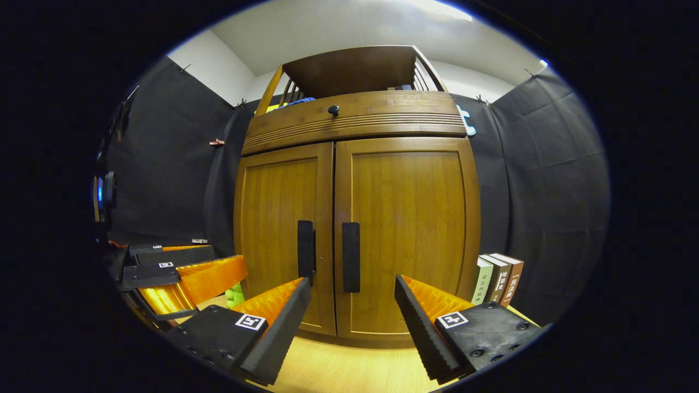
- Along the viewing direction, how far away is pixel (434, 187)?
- ~29.0 cm
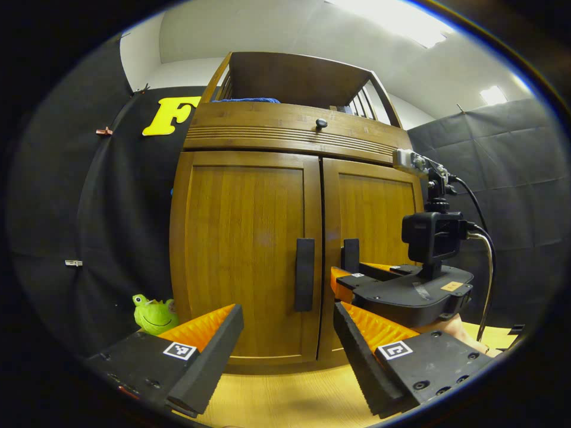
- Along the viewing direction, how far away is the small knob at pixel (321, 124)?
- ~36.4 cm
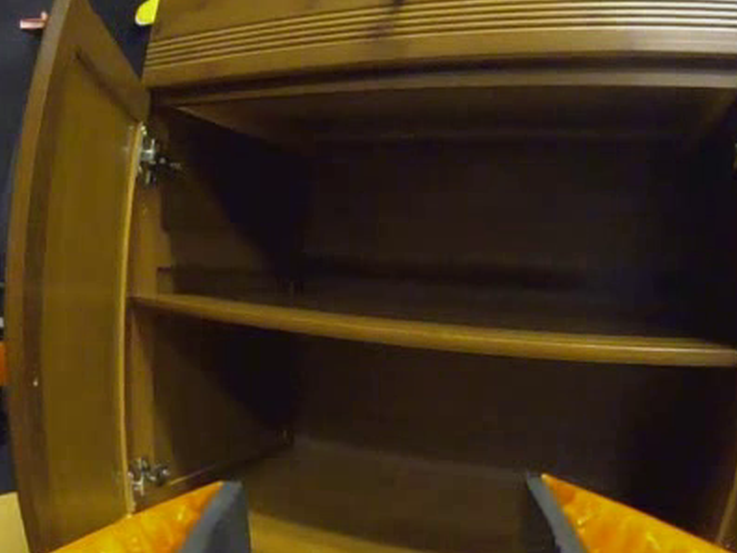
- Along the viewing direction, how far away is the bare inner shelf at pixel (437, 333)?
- ~44.4 cm
